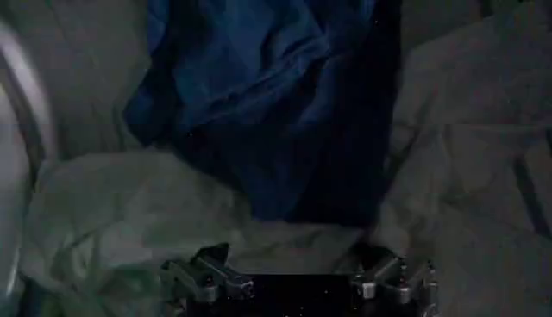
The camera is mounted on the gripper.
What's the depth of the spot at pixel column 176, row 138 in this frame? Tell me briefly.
17.9 cm.
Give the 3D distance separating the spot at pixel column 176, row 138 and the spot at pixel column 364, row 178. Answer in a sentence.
I get 12.1 cm.
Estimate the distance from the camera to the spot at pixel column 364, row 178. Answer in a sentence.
I'd say 17.9 cm.
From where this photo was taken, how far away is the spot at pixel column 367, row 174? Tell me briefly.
Around 17.9 cm.
